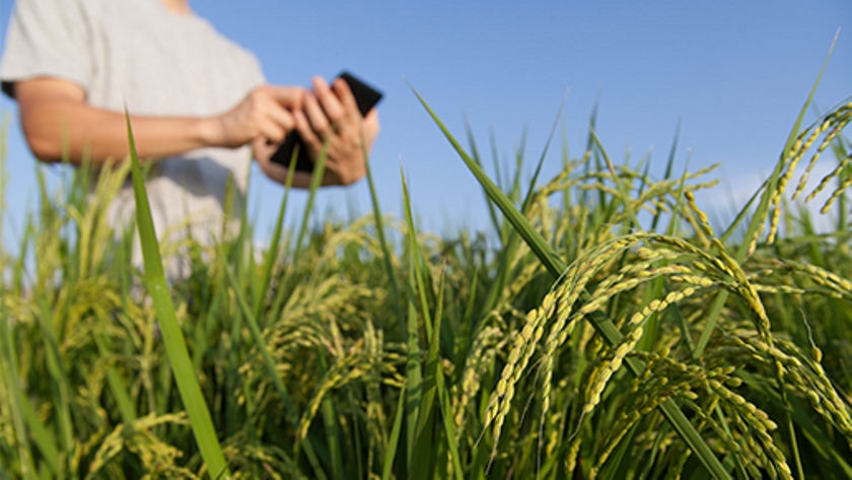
> Report the depth value at the blade of grass near column 173, row 328.
A) 450 millimeters
B) 725 millimeters
A
> depth from camera for the spot at pixel column 851, row 355
A) 1027 millimeters
B) 359 millimeters
C) 510 millimeters
D) 724 millimeters
C
> Tell me how far it is between the blade of grass near column 173, row 328 and the spot at pixel column 851, row 355.
A) 689 millimeters
B) 425 millimeters
C) 162 millimeters
D) 263 millimeters
B
